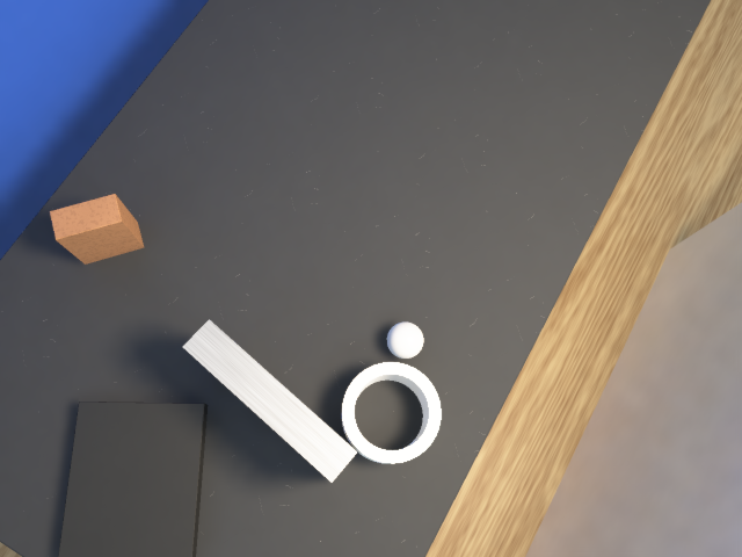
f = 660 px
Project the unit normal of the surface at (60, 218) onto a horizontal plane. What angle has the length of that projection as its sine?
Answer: 0°
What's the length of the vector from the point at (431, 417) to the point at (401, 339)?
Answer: 0.09 metres
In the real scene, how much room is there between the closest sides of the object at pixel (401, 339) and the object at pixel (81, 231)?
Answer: 0.29 metres
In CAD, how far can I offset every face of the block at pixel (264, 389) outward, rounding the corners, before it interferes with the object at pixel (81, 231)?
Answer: 0.15 metres
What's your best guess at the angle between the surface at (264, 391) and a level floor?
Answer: 0°
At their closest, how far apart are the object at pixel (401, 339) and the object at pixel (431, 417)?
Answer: 0.01 metres
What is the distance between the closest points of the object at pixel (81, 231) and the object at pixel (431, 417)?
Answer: 0.28 metres
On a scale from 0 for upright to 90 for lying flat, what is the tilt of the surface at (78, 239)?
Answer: 1°
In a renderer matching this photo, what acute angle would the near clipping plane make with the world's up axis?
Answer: 74°
